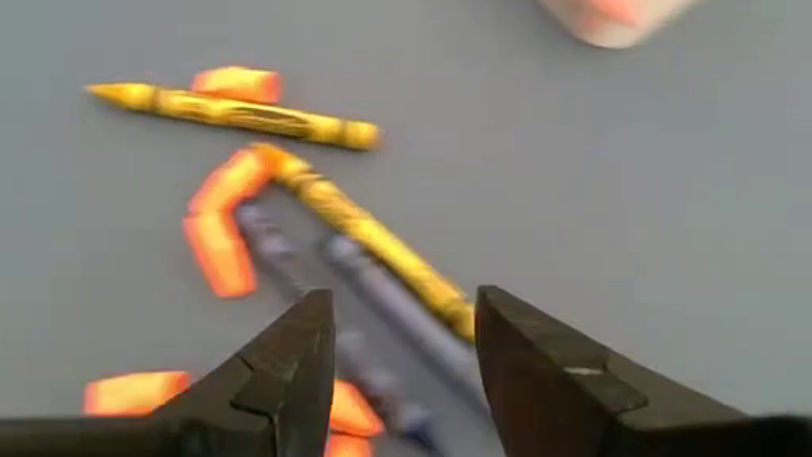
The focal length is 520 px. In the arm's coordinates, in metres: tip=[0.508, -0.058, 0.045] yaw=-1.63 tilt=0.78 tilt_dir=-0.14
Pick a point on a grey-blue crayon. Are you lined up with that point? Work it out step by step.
Grey-blue crayon: at (406, 418)
Where the gripper would land if lowered vertically: (379, 355)
Offset right in the picture ≈ 0.007 m
Offset up in the picture ≈ -0.018 m
Picture right, in the arm's axes = (cos(yaw), sin(yaw)) = (cos(-1.63), sin(-1.63)) = (-0.059, -0.998)
Picture up, in the arm's axes = (-sin(yaw), cos(yaw)) = (0.998, -0.059)
Move = offset right × picture right + offset up × picture up = 0.007 × (-0.059, -0.998) + (-0.018) × (0.998, -0.059) = (-0.018, -0.006) m
Goal = tip + move = (0.508, -0.058) + (-0.018, -0.006) = (0.490, -0.064) m
Length of the move = √((-0.018)² + (-0.006)²) = 0.019 m
Lined up (within 0.02 m)? 0.019 < 0.02, so yes
